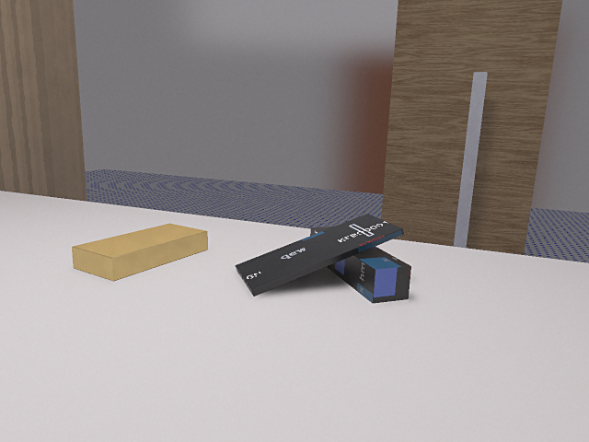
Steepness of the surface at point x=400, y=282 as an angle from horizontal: 90 deg
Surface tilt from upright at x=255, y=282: 72 deg
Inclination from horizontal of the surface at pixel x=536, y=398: 0 deg
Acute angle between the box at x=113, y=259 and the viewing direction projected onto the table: 31 deg
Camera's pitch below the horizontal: 13 deg
